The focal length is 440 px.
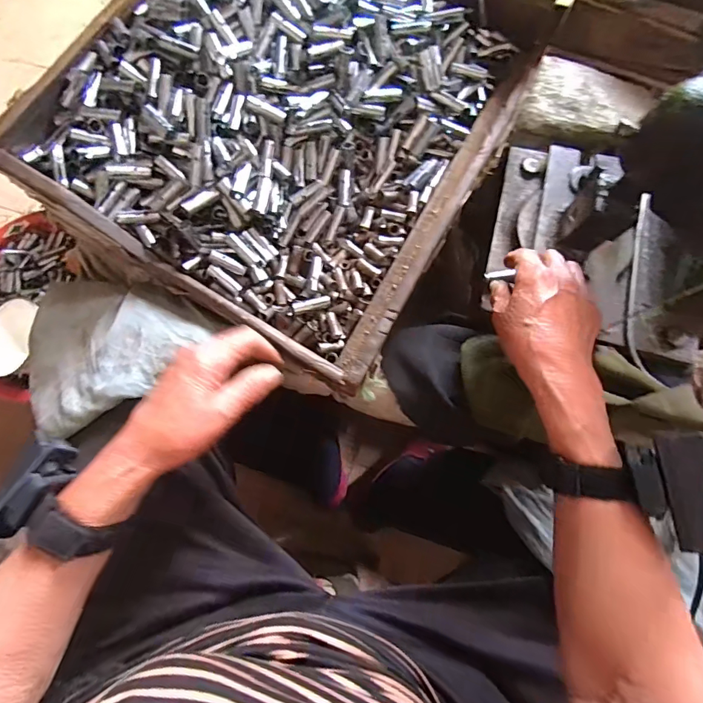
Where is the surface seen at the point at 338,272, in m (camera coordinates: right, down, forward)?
(-0.015, -0.083, 0.447)

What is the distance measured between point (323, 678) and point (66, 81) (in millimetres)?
535

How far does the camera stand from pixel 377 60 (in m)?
0.42

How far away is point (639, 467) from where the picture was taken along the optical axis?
306mm

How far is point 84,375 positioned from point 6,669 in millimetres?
219

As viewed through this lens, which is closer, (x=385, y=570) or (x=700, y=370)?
(x=700, y=370)

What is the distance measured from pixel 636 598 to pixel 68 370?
18.96 inches

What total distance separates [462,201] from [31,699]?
50.9cm

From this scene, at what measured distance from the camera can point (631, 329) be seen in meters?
0.47

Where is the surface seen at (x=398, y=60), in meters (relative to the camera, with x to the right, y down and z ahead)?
(0.046, -0.293, 0.417)

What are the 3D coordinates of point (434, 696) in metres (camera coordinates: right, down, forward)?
(0.061, 0.258, 0.372)

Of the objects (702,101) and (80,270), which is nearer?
(702,101)

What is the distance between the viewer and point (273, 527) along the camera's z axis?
76.3 centimetres

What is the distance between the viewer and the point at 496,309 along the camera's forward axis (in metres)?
0.40

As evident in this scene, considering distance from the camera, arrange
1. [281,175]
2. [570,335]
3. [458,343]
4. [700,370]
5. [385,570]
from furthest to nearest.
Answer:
[385,570], [700,370], [458,343], [281,175], [570,335]

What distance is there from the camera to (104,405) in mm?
395

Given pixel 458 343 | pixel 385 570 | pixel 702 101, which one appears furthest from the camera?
pixel 385 570

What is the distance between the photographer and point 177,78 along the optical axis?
0.39m

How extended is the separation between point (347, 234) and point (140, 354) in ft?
0.78

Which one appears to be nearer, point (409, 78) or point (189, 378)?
point (189, 378)

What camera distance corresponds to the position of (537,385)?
34.6 cm

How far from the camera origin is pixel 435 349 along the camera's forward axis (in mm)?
474

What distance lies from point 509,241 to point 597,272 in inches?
3.57
